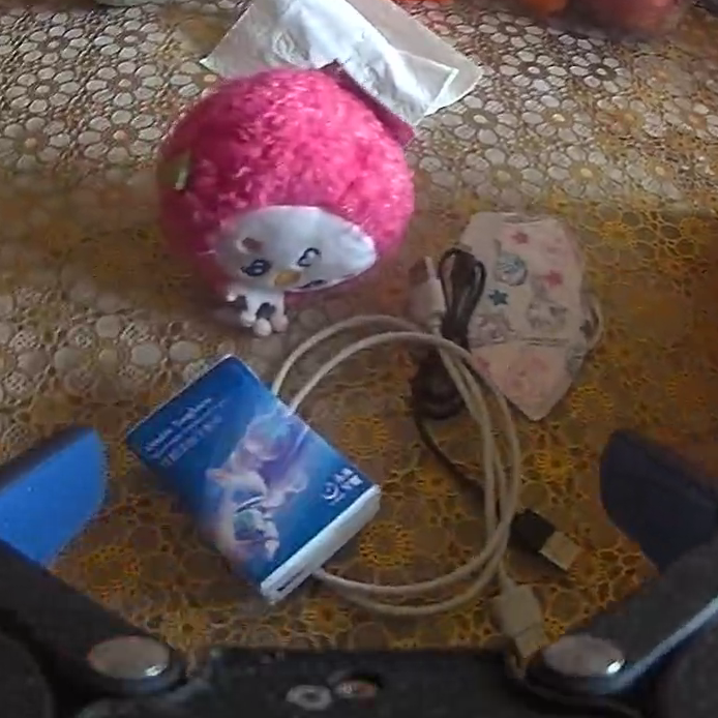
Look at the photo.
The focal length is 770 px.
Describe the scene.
A fuzzy pink plush toy with a white face sits on a flower-patterned table covering. In front of it are a blue box with a cartoon picture, coiled white and dark USB cables, and a patterned face mask. A white packet lies behind the toy, and the gripper's two blue-tipped fingers show at the bottom corners.
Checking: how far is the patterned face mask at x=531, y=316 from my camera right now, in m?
0.332 m.
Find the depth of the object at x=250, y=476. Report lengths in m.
0.243 m.
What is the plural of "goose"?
The plural of "goose" is "geese".
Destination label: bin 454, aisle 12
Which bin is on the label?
The label says bin 454.
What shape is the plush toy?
Round
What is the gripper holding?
Nothing
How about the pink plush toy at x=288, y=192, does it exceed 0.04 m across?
Yes.
